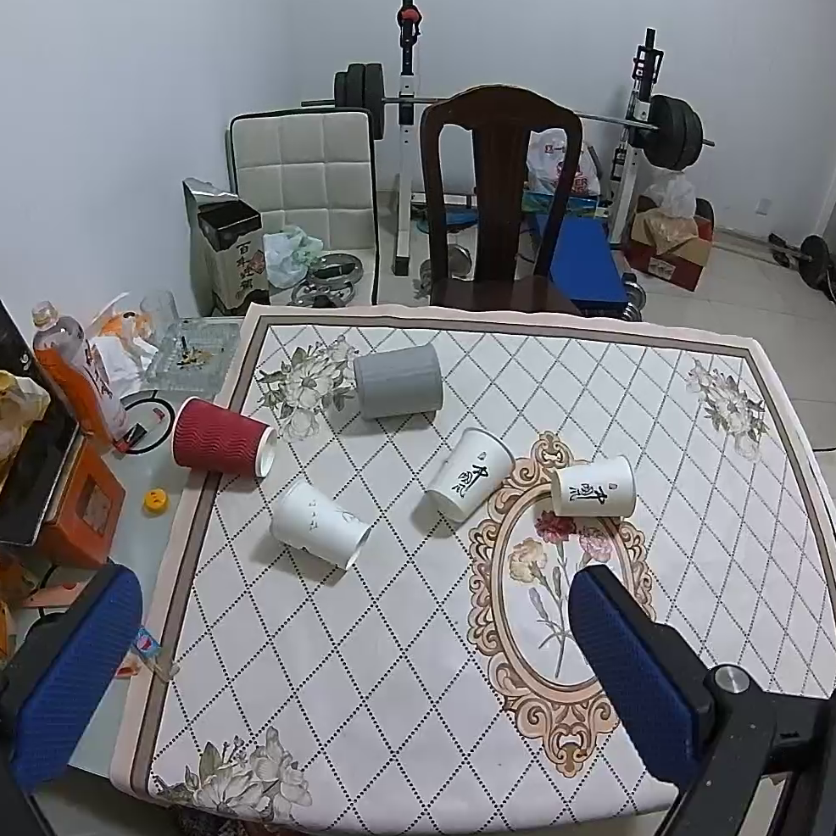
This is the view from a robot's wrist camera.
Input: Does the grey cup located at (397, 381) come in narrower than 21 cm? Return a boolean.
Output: True
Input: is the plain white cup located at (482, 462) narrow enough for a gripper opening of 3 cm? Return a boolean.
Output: False
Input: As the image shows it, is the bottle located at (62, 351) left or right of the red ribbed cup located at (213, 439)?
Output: left
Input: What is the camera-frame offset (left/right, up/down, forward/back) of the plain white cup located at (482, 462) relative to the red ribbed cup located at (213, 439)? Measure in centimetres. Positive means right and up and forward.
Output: 30.0, -2.3, -3.7
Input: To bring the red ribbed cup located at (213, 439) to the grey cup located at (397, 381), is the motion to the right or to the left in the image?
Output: right
